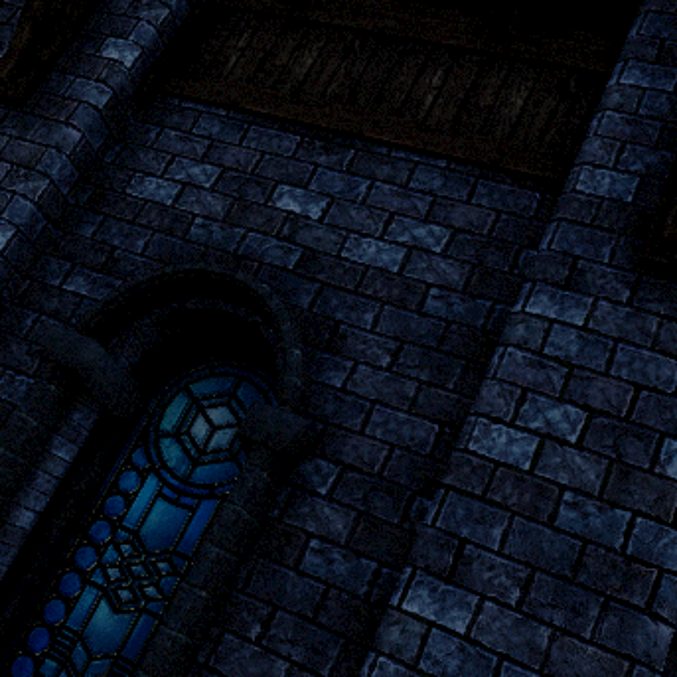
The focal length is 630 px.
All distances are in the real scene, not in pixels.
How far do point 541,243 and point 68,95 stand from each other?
10.1 ft

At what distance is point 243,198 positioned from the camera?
4.04 m

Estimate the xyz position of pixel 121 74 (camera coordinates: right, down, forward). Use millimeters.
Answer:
(-1388, -1637, 4363)

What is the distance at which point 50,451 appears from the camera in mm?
3267

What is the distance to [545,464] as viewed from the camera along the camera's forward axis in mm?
2656

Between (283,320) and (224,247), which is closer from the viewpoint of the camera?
(283,320)

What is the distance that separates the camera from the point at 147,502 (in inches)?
141

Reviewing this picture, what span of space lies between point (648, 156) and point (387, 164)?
1399 millimetres

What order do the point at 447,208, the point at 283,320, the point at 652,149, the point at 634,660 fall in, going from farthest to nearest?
the point at 447,208 → the point at 652,149 → the point at 283,320 → the point at 634,660

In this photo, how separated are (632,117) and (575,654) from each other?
107 inches

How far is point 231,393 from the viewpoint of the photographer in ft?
12.7

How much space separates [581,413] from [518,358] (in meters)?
0.37

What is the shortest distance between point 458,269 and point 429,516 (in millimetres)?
1479

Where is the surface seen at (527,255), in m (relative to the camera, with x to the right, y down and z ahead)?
(1.01, -0.42, 3.55)

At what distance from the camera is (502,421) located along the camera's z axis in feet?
9.13

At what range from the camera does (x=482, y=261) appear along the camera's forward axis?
11.7 ft

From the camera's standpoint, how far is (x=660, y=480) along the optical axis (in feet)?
8.40

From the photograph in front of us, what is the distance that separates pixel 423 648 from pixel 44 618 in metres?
2.24

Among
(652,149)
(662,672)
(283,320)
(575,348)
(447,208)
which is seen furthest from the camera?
(447,208)

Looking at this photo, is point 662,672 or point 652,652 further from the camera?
point 662,672

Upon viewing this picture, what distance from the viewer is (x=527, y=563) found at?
2452 millimetres

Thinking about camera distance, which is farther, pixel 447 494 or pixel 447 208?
pixel 447 208

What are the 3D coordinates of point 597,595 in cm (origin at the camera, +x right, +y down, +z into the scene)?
(101, 101, 236)
